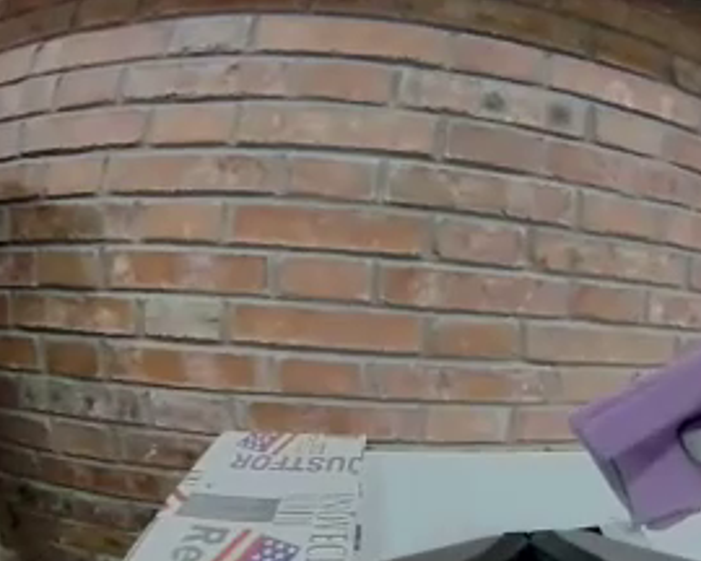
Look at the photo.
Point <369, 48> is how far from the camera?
18.7 in
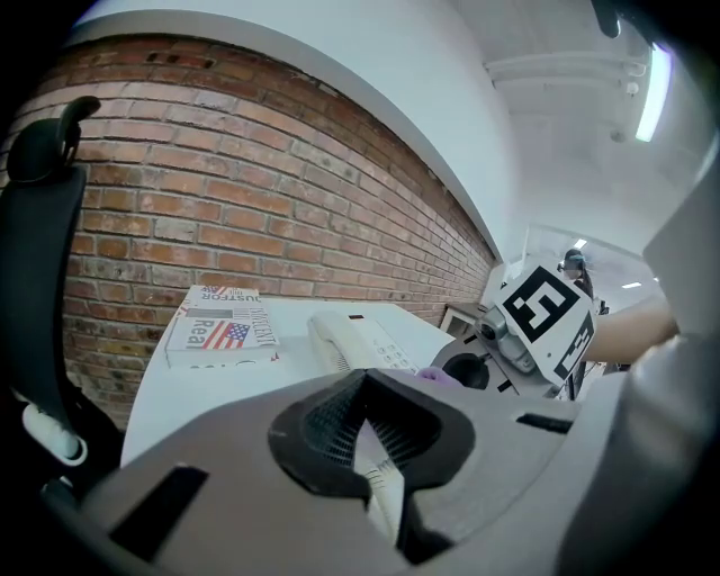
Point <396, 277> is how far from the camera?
32.7 in
